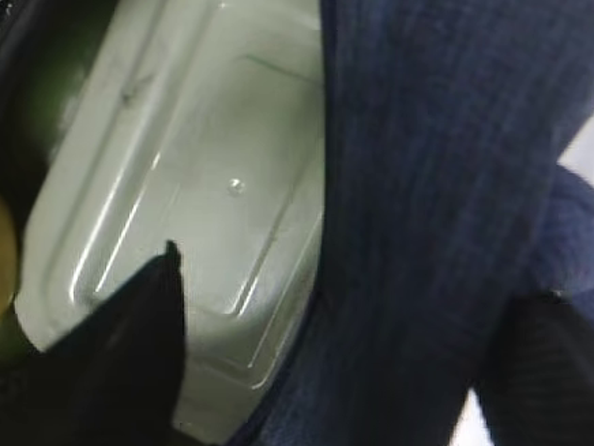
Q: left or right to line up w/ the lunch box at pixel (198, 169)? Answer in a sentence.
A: Compared with the jaws, the lunch box at pixel (198, 169) is off to the left.
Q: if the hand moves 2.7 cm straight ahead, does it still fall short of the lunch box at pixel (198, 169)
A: Yes
